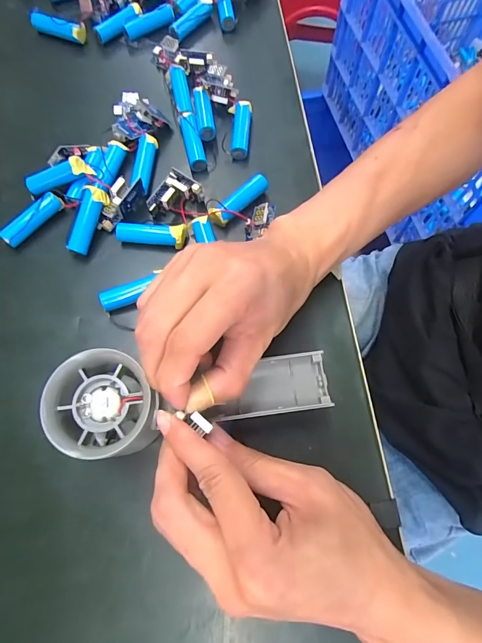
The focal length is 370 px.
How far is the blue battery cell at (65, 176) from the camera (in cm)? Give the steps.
Edges: (26, 186), (88, 164)
Physical size ≈ 5.2 cm
Size in pixels = √((88 - 26)² + (186 - 164)²) = 66 px
Distance = focal length × physical size / size in pixels = 370 × 5.2 / 66 = 29.2 cm
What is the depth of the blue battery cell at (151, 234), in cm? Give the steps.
Edges: (115, 234), (187, 236)
Physical size ≈ 5.5 cm
Size in pixels = √((187 - 115)² + (236 - 234)²) = 72 px
Distance = focal length × physical size / size in pixels = 370 × 5.5 / 72 = 28.3 cm
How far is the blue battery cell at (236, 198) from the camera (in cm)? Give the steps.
Edges: (212, 221), (267, 180)
Physical size ≈ 5.4 cm
Size in pixels = √((267 - 212)² + (221 - 180)²) = 69 px
Distance = focal length × physical size / size in pixels = 370 × 5.4 / 69 = 29.0 cm
